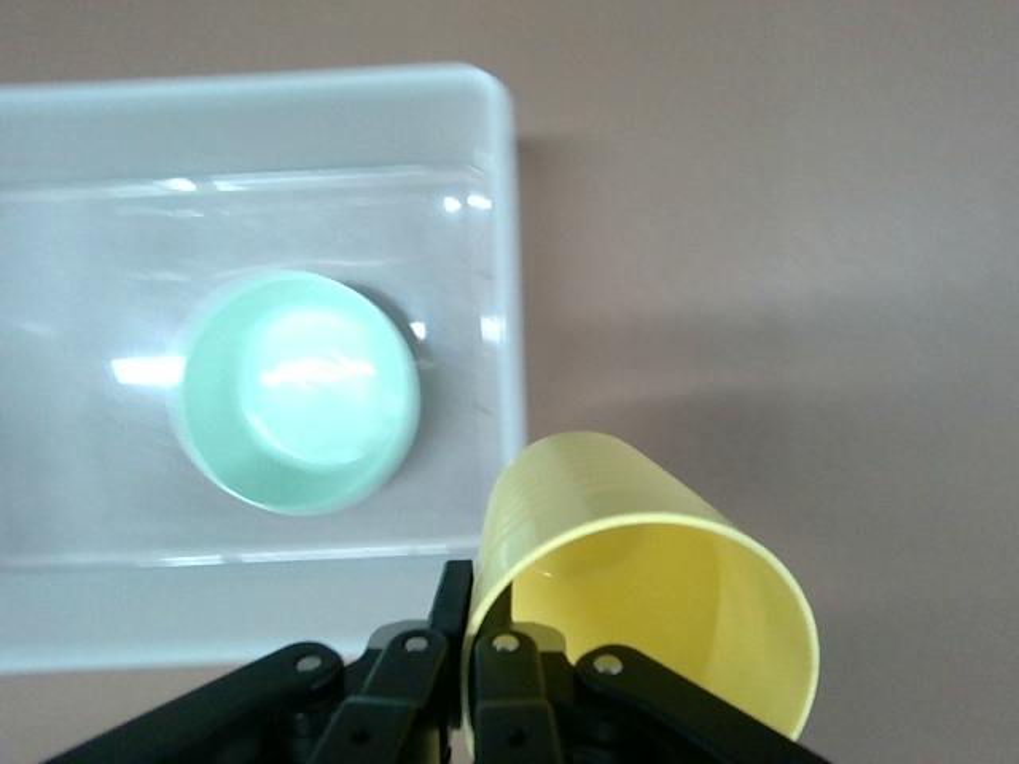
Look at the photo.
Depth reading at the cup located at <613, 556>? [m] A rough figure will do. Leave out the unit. 0.22
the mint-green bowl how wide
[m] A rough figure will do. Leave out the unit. 0.13
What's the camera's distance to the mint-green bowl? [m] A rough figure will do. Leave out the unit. 0.35
